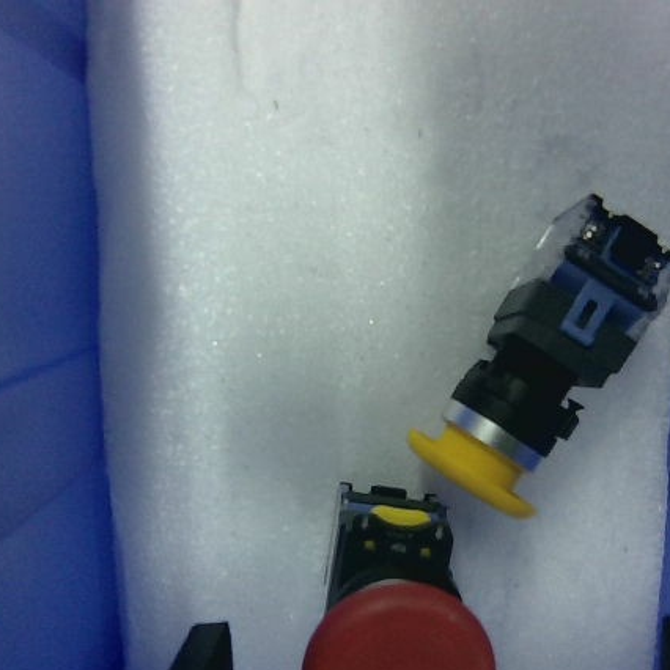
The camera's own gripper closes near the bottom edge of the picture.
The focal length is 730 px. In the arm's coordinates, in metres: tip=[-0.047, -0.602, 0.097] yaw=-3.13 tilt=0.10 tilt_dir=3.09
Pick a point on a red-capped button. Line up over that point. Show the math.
Red-capped button: at (400, 664)
Where the gripper would land: (441, 641)
Error right in the image: about -0.011 m
Error up in the image: about 0.006 m, after correcting for the viewing angle (in raw pixels, the point is below the landing spot)
Image right, in the arm's axes = (cos(yaw), sin(yaw)) = (cos(-3.13), sin(-3.13)) = (-1.000, -0.012)
Image up, in the arm's axes = (-sin(yaw), cos(yaw)) = (0.012, -1.000)
Move = error right * image right + error up * image up = -0.011 * (-1.000, -0.012) + 0.006 * (0.012, -1.000) = (0.011, -0.006) m
Target = tip + move = (-0.047, -0.602) + (0.011, -0.006) = (-0.036, -0.608) m
Distance to move = sqrt(0.011^2 + (-0.006)^2) = 0.013 m
Already lined up (within 0.02 m)? 0.013 < 0.02, so yes
